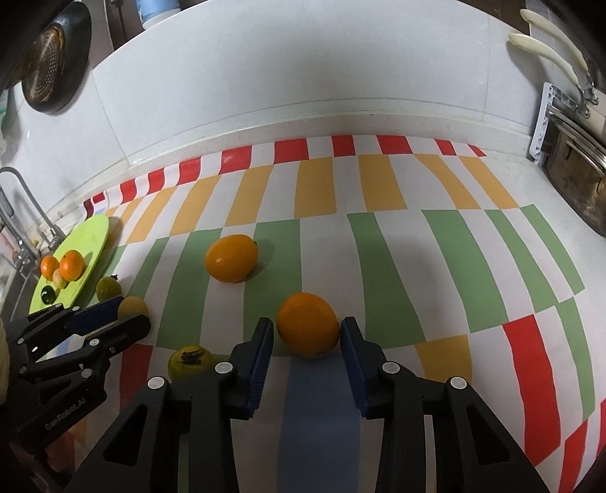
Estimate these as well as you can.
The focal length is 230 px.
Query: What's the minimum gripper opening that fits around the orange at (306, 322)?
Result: about 2.9 cm
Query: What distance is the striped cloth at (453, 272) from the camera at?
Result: about 14.3 cm
